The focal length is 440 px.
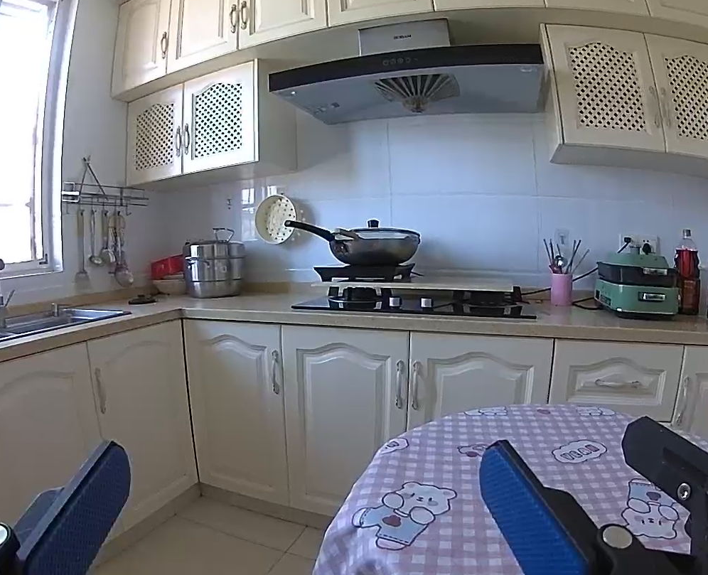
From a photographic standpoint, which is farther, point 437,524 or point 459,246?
point 459,246

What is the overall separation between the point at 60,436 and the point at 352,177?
4.706 ft

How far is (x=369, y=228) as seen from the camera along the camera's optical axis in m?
1.391

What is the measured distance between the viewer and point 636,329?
973mm

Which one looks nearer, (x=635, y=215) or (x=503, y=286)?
(x=503, y=286)

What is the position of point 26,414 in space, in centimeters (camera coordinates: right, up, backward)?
(-80.9, -30.7, -83.9)

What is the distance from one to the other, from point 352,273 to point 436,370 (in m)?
0.440

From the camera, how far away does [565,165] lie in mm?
1500

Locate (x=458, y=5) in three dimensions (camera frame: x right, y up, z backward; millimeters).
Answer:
(355, 901, -1171)

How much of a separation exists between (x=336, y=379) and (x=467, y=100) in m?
1.087

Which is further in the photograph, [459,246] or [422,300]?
[459,246]

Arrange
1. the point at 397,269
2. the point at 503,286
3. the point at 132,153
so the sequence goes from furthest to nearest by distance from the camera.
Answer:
the point at 132,153 → the point at 397,269 → the point at 503,286

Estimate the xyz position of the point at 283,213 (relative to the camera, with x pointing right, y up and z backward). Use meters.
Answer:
(-0.298, 0.322, -1.870)

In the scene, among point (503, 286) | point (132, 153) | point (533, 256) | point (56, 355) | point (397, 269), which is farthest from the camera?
point (132, 153)

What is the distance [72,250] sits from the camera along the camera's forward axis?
1.550 metres

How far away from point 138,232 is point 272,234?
65.4 centimetres

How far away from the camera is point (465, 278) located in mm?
1623

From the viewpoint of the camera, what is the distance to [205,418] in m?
1.463

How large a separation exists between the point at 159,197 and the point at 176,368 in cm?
101.4

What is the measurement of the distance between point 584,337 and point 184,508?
146.5 centimetres

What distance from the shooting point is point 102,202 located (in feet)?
5.543

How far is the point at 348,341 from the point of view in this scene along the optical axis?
4.093 ft

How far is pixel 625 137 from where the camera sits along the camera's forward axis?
1.151 meters
